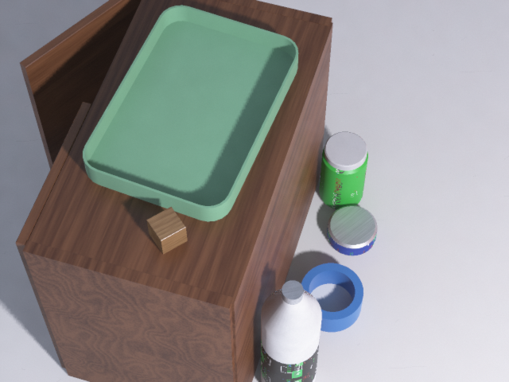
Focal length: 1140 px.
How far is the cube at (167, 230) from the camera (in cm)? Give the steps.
Actual size ≈ 4.8 cm
Opposite edges: (158, 214), (176, 246)
Size in the image = √((176 - 158)² + (246 - 214)²) = 37 px
Depth = focal length × actual size / size in the image = 1140 × 4.8 / 37 = 147.9 cm
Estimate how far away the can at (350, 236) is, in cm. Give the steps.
Actual size ≈ 8.8 cm
Opposite edges: (349, 254), (354, 205)
Size in the image = √((354 - 349)² + (254 - 205)²) = 49 px
Depth = focal length × actual size / size in the image = 1140 × 8.8 / 49 = 204.7 cm
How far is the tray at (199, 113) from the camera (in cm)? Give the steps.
Actual size ≈ 22.0 cm
Opposite edges: (124, 78), (262, 144)
Size in the image = √((262 - 124)² + (144 - 78)²) = 153 px
Depth = focal length × actual size / size in the image = 1140 × 22.0 / 153 = 163.9 cm
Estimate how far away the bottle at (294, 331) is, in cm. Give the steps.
Actual size ≈ 8.5 cm
Opposite edges: (261, 331), (320, 331)
Size in the image = 320 - 261 = 59 px
Depth = focal length × actual size / size in the image = 1140 × 8.5 / 59 = 164.2 cm
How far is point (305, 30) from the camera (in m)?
1.692
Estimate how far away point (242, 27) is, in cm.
166.0
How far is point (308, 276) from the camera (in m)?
1.893
